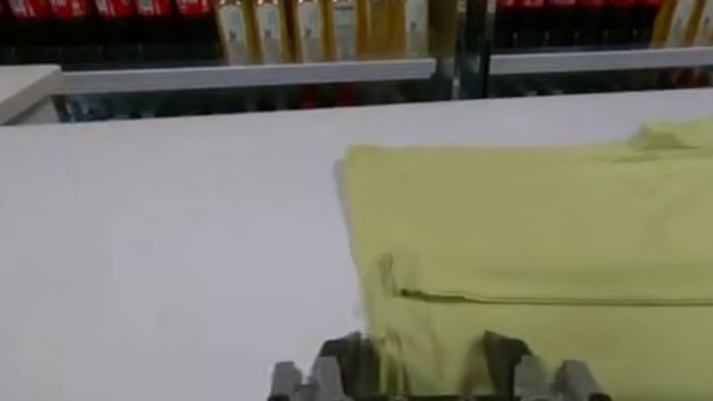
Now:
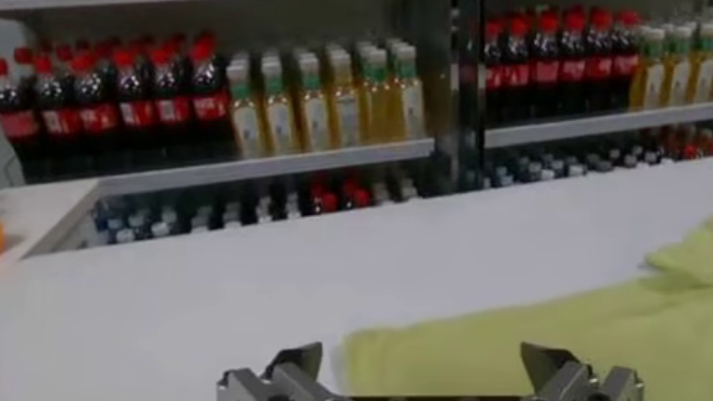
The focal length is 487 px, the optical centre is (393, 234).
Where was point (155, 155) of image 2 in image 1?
[132, 52]
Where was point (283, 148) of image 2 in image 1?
[272, 56]
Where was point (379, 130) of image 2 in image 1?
[377, 45]
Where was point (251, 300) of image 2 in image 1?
[198, 184]
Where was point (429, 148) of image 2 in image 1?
[430, 69]
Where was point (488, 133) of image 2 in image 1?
[494, 58]
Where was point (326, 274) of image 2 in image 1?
[287, 166]
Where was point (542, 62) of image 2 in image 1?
out of view
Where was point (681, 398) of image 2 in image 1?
[675, 314]
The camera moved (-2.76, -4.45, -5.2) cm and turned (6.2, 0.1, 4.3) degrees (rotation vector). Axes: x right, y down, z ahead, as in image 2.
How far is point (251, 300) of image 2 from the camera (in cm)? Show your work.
Same point in image 1: (198, 184)
Lens distortion: small
Corrected for the turn = (198, 184) rotated by (-6.2, -0.1, -4.3) degrees = (196, 252)
Disparity in x = 196 - 251 = -55 px
Pixels from centre = 196 - 393 = -197 px
Depth = (focal length * move right - pixels from centre * move ahead) / disparity = (487 * (-2.76) - (-197) * (-5.2)) / (-55) = (-1344.12 - 1024.4) / (-55) = -2368.52 / (-55) = 43.1 cm
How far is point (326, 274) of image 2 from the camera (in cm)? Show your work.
Same point in image 1: (287, 166)
Lens distortion: small
Corrected for the turn = (287, 166) rotated by (-6.2, -0.1, -4.3) degrees = (284, 227)
Disparity in y = 227 - 274 = -47 px
Pixels from centre = 227 - 234 = -7 px
Depth = (focal length * move down - pixels from centre * move ahead) / disparity = (487 * (-4.45) - (-7) * (-5.2)) / (-47) = (-2167.15 - 36.4) / (-47) = -2203.55 / (-47) = 46.9 cm
